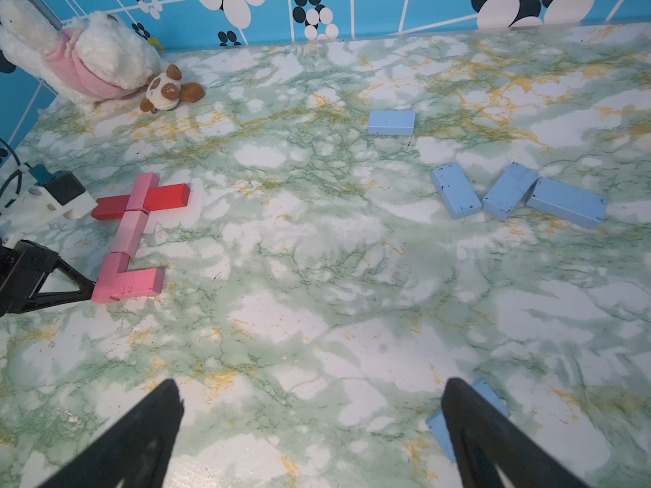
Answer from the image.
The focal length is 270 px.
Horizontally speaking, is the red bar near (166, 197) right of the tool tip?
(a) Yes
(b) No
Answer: b
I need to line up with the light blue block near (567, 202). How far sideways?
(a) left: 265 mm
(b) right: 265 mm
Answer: b
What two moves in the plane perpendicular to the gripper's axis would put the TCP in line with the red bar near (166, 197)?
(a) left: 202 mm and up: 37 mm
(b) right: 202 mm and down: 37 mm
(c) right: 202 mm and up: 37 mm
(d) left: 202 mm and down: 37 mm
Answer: d
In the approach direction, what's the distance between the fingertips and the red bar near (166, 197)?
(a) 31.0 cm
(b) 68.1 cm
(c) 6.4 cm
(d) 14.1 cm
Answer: a
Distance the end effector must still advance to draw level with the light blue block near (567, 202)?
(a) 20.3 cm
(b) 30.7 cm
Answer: a
